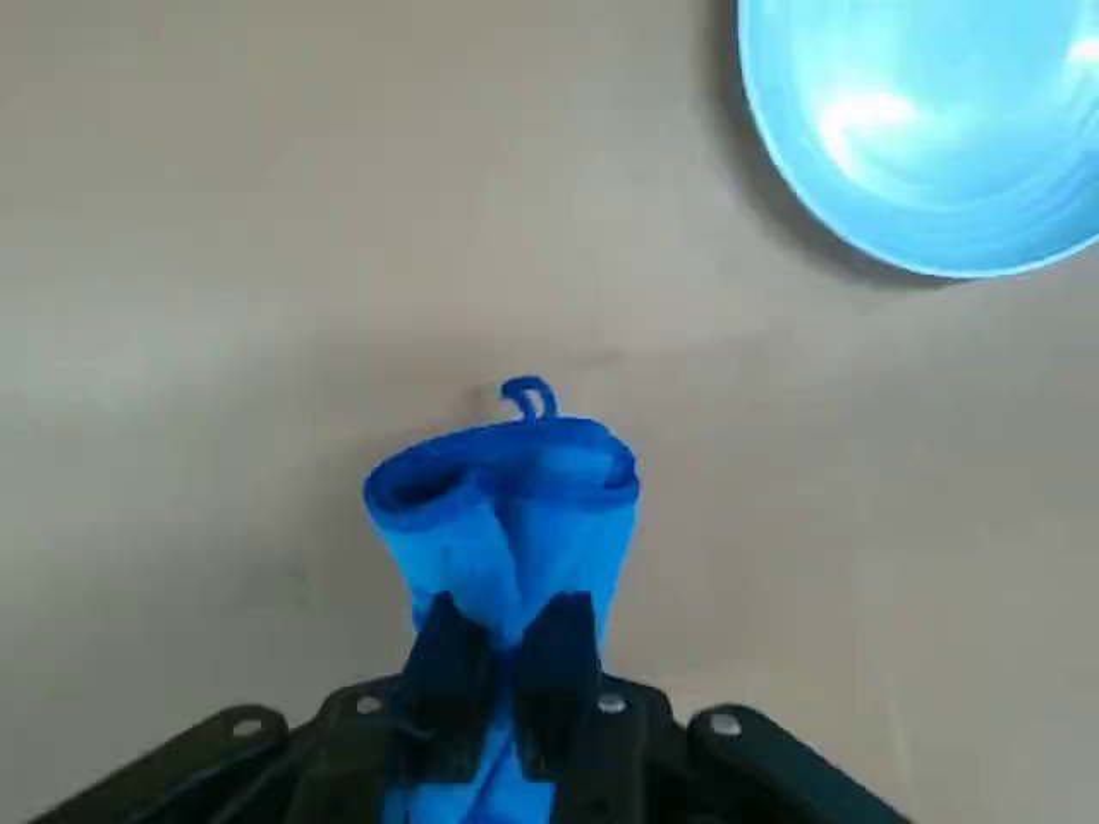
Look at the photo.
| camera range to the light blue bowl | 270 mm |
